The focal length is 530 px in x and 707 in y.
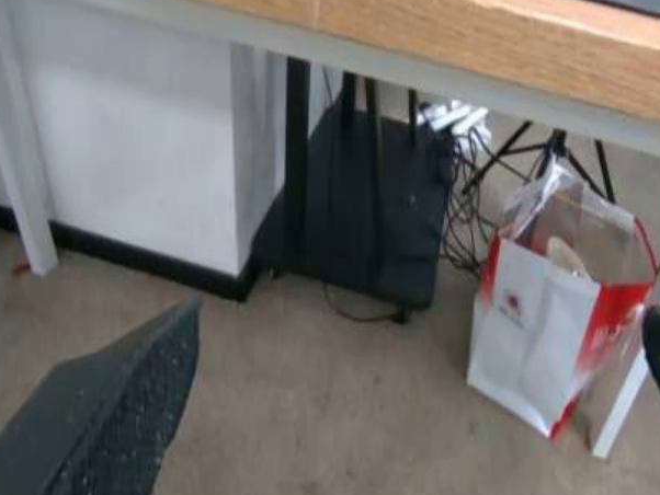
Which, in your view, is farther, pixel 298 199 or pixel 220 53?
pixel 298 199

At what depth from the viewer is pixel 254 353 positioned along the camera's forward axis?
1176 mm

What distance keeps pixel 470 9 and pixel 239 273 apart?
1079 millimetres

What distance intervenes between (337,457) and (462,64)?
88.8cm

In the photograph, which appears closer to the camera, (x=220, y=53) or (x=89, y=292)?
(x=220, y=53)

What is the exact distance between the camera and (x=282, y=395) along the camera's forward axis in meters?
1.11

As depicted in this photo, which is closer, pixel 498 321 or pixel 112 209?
pixel 498 321

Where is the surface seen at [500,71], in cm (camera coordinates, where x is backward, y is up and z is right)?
(-21.3, 5.3, 6.9)

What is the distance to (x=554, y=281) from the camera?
951 mm

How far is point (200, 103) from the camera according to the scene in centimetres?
108.0

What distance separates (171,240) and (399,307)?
53.7 cm

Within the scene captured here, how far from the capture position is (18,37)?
1115 millimetres

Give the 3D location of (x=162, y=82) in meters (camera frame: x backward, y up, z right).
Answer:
(-1.080, 0.237, -0.320)

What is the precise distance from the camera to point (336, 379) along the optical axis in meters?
1.14

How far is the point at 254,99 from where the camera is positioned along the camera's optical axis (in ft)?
3.86

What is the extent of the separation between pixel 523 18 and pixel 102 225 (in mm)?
1237

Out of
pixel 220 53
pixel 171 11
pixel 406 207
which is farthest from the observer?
pixel 406 207

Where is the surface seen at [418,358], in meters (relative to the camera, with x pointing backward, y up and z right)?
(-1.185, -0.191, 0.202)

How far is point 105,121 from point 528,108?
1079 mm

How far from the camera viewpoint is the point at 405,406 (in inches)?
43.48

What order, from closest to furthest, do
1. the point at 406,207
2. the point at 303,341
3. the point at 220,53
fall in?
the point at 220,53
the point at 303,341
the point at 406,207

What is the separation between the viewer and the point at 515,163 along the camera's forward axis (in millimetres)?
1772

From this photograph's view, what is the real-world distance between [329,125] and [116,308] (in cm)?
74.0
